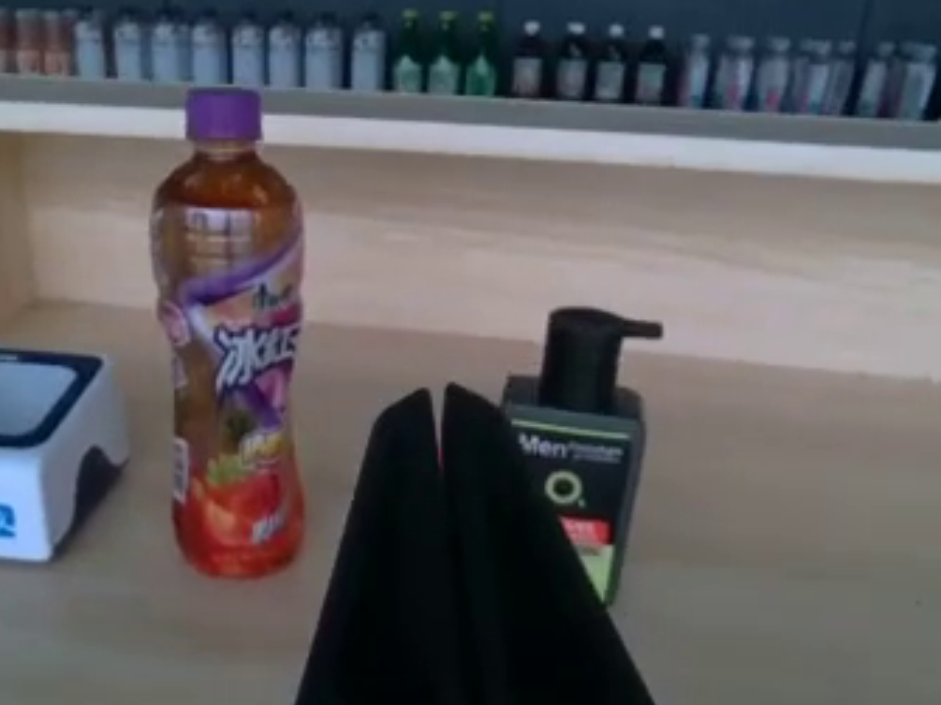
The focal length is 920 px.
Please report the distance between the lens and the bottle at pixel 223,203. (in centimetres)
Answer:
About 35.0 centimetres.
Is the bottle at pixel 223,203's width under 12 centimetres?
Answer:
yep
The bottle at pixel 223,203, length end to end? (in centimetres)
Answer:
My estimate is 20.2 centimetres.
